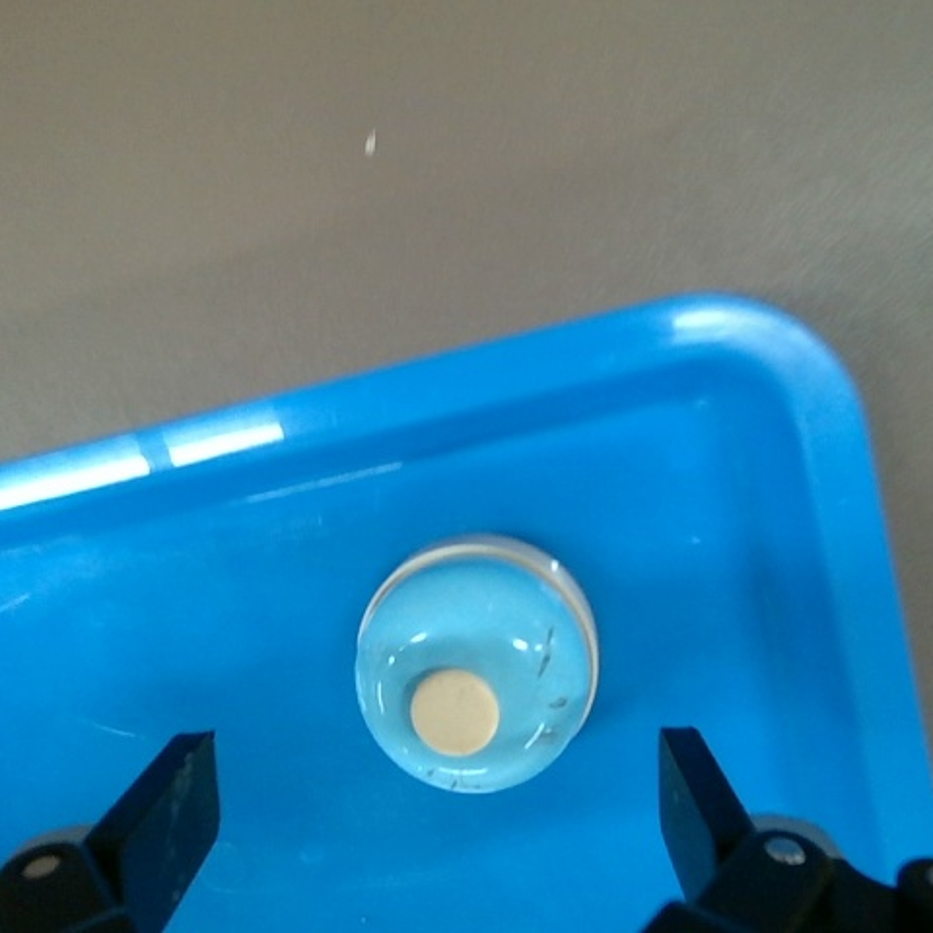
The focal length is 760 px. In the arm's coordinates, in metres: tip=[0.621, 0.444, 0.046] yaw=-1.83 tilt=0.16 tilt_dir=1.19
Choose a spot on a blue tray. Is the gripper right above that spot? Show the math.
Blue tray: at (82, 603)
Going straight down, the gripper lands at: (441, 734)
Gap right in the image ≈ -0.119 m
Gap up in the image ≈ 0.015 m
Image right, in the arm's axes = (cos(yaw), sin(yaw)) = (cos(-1.83), sin(-1.83)) = (-0.256, -0.967)
Image up, in the arm's axes = (-sin(yaw), cos(yaw)) = (0.967, -0.256)
Move = gap right × image right + gap up × image up = -0.119 × (-0.256, -0.967) + 0.015 × (0.967, -0.256) = (0.045, 0.111) m
Goal = tip + move = (0.621, 0.444) + (0.045, 0.111) = (0.666, 0.555) m
Length of the move = √(0.045² + 0.111²) = 0.120 m
Lined up (within 0.02 m)? 0.120 ≥ 0.02, so no
